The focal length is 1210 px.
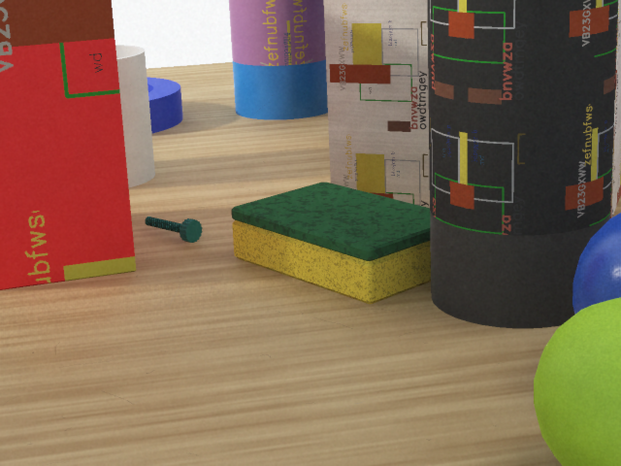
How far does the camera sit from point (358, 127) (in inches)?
25.82

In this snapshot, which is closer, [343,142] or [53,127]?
[53,127]

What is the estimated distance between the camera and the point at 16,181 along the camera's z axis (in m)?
0.550

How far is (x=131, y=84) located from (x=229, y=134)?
14.7 centimetres

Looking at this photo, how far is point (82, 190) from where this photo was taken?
0.560 metres

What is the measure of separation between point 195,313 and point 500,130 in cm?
15.5

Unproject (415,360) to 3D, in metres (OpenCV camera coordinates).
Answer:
(0.041, 0.049, 0.467)

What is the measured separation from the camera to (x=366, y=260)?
519mm

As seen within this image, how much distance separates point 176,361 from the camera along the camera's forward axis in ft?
1.562

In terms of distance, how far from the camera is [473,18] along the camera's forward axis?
46.3cm

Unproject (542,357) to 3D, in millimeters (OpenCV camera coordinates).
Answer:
(70, 38, 365)

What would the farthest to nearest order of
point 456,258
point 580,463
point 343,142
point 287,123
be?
point 287,123, point 343,142, point 456,258, point 580,463

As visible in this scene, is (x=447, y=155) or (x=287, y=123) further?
(x=287, y=123)

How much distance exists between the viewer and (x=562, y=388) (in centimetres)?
34.9

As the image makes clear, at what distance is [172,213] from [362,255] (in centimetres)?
18.3

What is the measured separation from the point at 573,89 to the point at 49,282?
259mm

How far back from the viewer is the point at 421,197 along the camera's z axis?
2.152 feet
